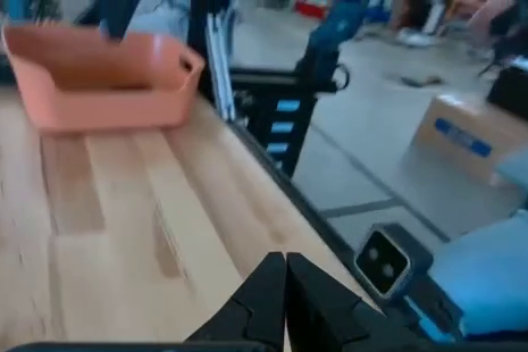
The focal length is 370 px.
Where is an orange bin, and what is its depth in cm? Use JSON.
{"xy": [97, 83], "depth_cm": 49.2}
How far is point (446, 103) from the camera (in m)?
2.593
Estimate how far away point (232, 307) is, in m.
0.070
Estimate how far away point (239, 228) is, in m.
0.333
